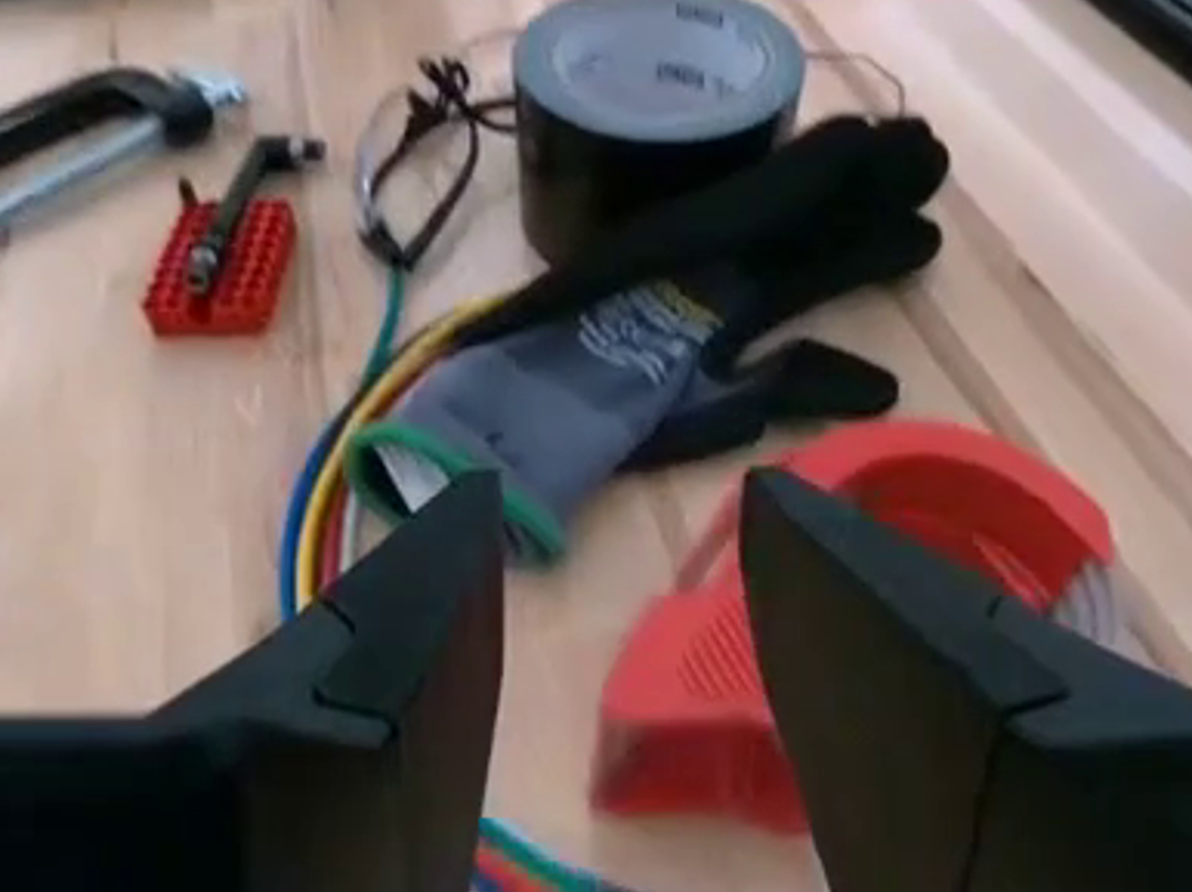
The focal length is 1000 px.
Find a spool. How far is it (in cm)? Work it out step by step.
Position in the image: (656, 63)
Edges: (518, 154), (779, 19)
Span in the image = √((779 - 518)² + (154 - 19)²) = 294 px
Actual span ≈ 11.0 cm
Distance from the camera = focal length · actual span / span in the image = 1000 · 11.0 / 294 = 37.4 cm
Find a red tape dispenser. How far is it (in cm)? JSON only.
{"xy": [690, 748], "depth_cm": 22.7}
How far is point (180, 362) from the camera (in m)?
0.369
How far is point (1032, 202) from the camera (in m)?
0.412
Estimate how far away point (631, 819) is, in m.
0.255
